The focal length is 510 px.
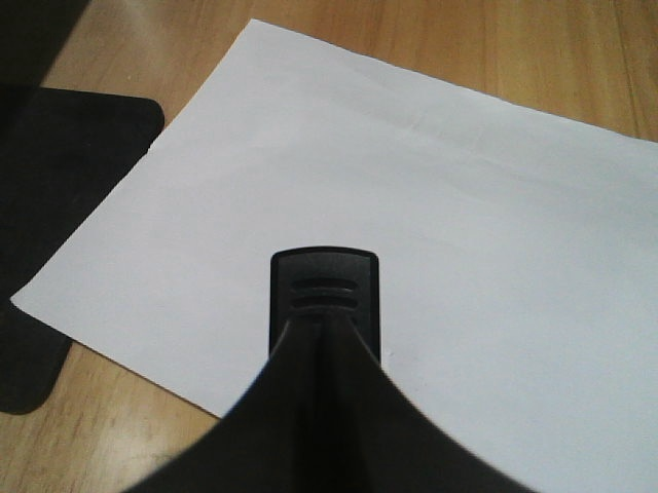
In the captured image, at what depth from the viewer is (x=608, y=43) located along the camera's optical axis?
315 mm

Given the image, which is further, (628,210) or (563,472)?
(628,210)

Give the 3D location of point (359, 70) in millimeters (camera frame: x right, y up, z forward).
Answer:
(27, 96, 319)

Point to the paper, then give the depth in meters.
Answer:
(432,205), 0.264 meters

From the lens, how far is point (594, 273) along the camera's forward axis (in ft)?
0.776

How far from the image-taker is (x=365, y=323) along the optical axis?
137 millimetres

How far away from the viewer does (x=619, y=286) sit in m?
0.232

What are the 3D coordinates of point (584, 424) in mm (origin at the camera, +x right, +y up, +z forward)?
(106, -80, 205)

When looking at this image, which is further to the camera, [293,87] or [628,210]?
[293,87]

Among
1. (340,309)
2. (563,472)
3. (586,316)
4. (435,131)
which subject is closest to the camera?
(340,309)

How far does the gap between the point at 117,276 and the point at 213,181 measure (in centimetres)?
7.1

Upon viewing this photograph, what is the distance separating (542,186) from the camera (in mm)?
264

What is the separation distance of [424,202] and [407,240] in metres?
0.024

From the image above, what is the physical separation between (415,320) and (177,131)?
0.567 ft

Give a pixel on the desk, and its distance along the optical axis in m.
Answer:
(514, 42), 0.321 m

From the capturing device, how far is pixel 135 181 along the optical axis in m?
0.280

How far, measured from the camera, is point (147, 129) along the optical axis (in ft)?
0.959

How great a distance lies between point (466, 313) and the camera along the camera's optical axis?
0.233 metres

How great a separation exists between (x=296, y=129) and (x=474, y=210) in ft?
0.365
